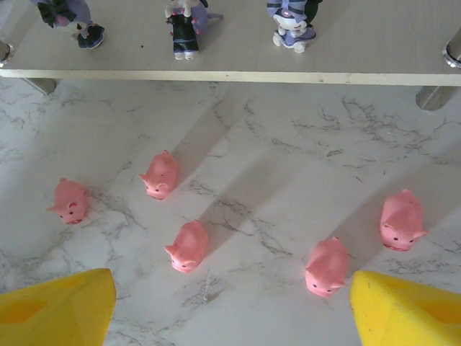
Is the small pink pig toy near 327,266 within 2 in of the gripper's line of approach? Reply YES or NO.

NO.

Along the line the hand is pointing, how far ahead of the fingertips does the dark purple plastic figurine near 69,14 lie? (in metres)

0.220 m forward.

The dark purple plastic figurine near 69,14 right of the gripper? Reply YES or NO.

NO.

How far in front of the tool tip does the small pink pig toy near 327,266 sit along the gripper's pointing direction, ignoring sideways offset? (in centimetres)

10.6 cm ahead.

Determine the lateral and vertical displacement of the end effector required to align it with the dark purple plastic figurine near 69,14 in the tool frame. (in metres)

Move the gripper 0.149 m left and 0.098 m up.

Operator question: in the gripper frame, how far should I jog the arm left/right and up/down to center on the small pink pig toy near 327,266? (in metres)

To center the small pink pig toy near 327,266 on the tool axis, the gripper moves 0.076 m right and 0.089 m down.

